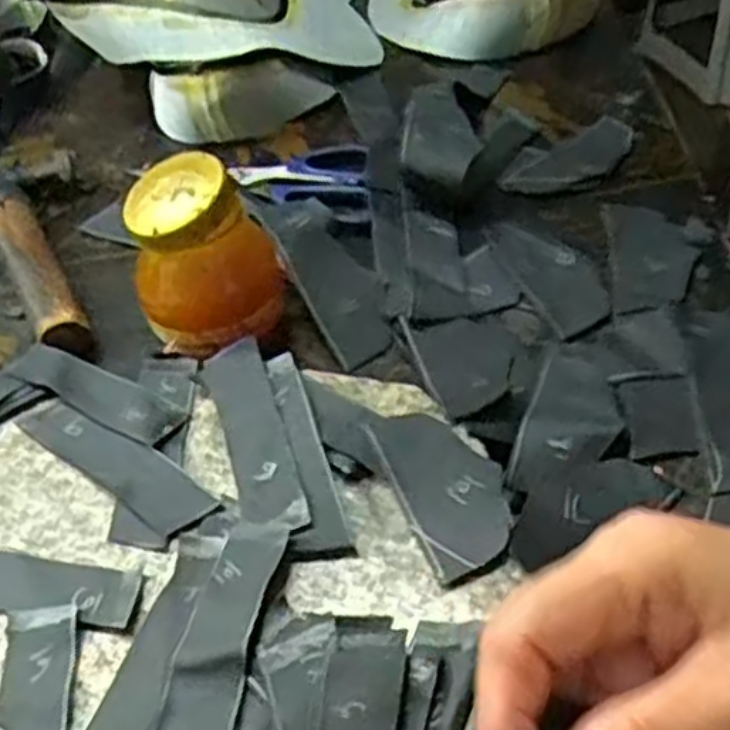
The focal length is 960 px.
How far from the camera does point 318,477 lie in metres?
0.42

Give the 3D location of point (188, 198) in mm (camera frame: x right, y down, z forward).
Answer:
(-84, -78, 463)

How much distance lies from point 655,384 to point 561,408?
4.8cm

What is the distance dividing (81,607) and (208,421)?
11.1 cm

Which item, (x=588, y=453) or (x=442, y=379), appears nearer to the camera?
(x=588, y=453)

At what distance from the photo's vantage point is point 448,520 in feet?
1.31

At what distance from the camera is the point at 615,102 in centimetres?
66.1

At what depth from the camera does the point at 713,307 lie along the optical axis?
49.8 centimetres

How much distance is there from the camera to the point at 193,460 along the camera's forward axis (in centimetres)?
44.6

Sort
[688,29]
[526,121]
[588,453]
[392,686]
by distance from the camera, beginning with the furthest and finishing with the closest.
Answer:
[688,29], [526,121], [588,453], [392,686]

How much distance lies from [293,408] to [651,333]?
0.608ft

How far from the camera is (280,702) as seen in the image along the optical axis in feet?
1.10

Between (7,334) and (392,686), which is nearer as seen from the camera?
(392,686)

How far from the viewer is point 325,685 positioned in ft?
1.11

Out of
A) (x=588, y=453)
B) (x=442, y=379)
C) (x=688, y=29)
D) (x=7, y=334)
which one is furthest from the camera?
(x=688, y=29)

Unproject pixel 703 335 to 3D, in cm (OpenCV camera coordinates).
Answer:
(16.8, -1.4, 47.9)

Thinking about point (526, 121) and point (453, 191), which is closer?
point (453, 191)

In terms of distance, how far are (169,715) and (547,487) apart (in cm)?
18.6

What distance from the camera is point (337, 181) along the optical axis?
2.043 ft

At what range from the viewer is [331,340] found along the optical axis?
51.9 centimetres

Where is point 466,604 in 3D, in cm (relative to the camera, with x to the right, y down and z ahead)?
(4.0, 9.4, 37.0)

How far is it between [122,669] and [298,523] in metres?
0.09

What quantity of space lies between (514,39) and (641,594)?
22.86 inches
